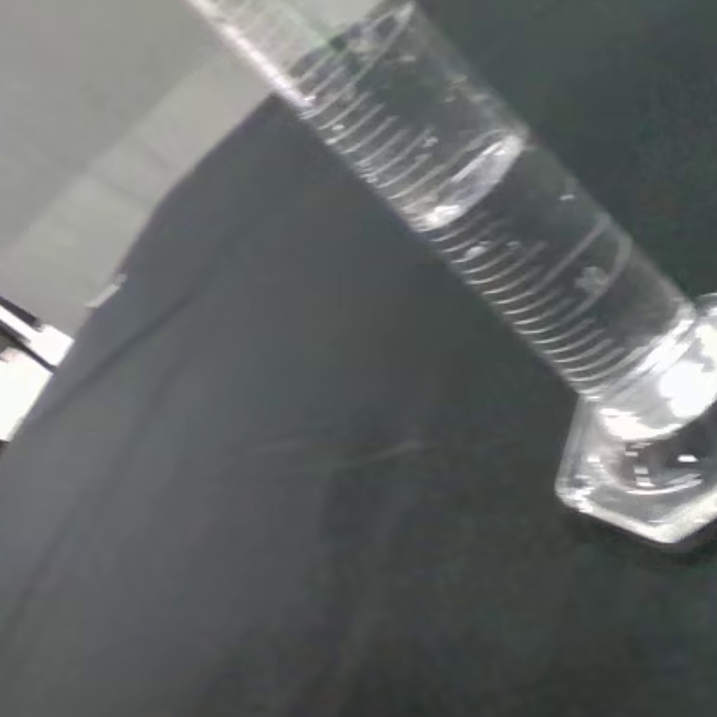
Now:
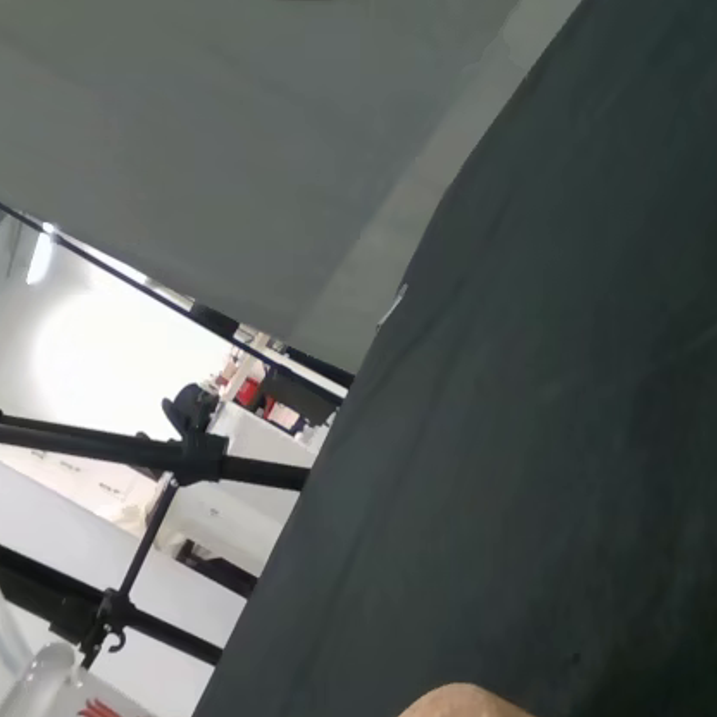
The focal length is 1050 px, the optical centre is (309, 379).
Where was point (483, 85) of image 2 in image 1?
[217, 74]
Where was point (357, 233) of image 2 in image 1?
[70, 187]
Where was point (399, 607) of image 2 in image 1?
[98, 620]
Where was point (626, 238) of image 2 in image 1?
[339, 332]
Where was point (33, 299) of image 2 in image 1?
out of view
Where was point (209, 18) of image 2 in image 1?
out of view
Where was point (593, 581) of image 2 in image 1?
[280, 642]
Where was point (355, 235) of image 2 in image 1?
[68, 188]
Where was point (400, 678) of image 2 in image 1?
[96, 689]
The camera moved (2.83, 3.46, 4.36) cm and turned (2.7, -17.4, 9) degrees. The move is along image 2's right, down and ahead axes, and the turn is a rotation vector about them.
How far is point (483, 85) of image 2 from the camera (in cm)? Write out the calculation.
In image 1: (217, 74)
Lens distortion: small
With the camera's turn undone = (217, 74) rotated by (-2.7, 17.4, -9) degrees = (494, 116)
Disparity in y = 116 - 85 = 31 px
Pixels from centre = 116 - 379 = -263 px
Depth = (focal length · move down - pixels from centre · move ahead) / disparity = (1050 · 3.46 - (-263) · 4.36) / 31 = (3633 - (-1146.68)) / 31 = 4779.68 / 31 = 154.2 cm
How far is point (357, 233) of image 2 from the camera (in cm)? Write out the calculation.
In image 1: (70, 187)
Lens distortion: small
With the camera's turn undone = (70, 187) rotated by (-2.7, 17.4, -9) degrees = (370, 256)
Disparity in y = 256 - 233 = 23 px
Pixels from centre = 256 - 379 = -123 px
Depth = (focal length · move down - pixels from centre · move ahead) / disparity = (1050 · 3.46 - (-123) · 4.36) / 23 = (3633 - (-536.28)) / 23 = 4169.28 / 23 = 181.3 cm
